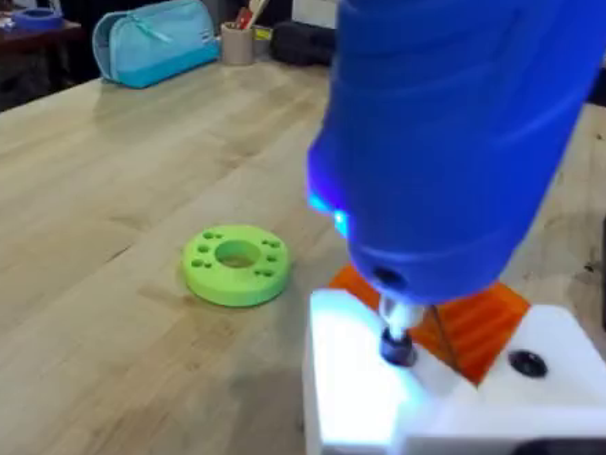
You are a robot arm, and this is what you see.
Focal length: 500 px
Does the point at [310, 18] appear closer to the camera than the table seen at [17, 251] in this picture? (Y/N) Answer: N
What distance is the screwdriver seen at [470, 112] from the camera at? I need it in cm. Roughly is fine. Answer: Depth: 8 centimeters.
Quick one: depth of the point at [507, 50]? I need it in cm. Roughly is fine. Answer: The point at [507, 50] sits about 8 centimeters away.
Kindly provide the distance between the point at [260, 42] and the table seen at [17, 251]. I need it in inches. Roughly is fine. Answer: Around 28 inches.
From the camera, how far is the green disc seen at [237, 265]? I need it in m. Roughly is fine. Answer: It's roughly 0.43 meters from the lens.
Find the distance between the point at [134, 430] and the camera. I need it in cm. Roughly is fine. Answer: 31 centimeters from the camera.
